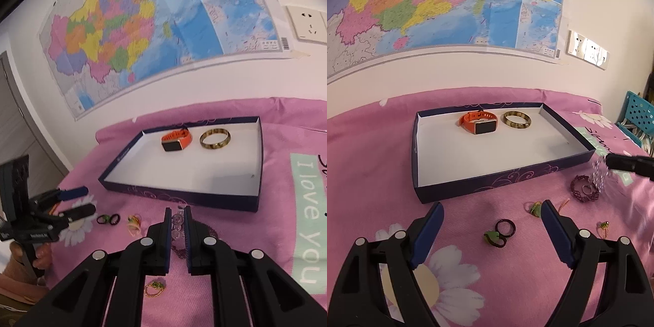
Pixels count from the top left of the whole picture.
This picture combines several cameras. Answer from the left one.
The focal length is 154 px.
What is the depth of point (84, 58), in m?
0.373
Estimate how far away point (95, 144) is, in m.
0.764
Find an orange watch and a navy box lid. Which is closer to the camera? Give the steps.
Orange watch: pixel (177, 139), depth ≈ 29.6 cm
Navy box lid: pixel (201, 199), depth ≈ 18.3 cm
Compare the depths: 18.3 < 29.6
Closer to the camera: navy box lid
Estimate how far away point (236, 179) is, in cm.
20.6
